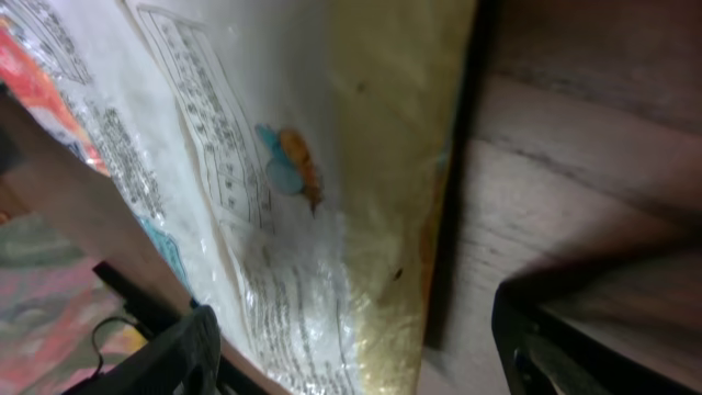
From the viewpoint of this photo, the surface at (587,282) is 3.0 inches away.
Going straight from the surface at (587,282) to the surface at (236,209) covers 3.0 inches.
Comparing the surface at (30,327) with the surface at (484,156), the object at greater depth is the surface at (30,327).
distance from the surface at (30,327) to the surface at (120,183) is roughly 41.8 inches
